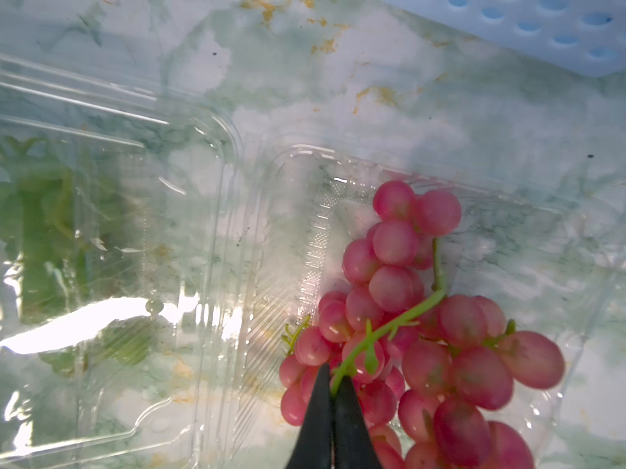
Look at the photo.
- What depth would a depth sensor at the camera report for the spot at x=259, y=308?
- Close to 17.3 cm.
- What's the depth to the spot at x=301, y=173?
- It's roughly 15.1 cm from the lens.
- Report the depth value at the spot at x=459, y=203.
- 10.6 cm from the camera.
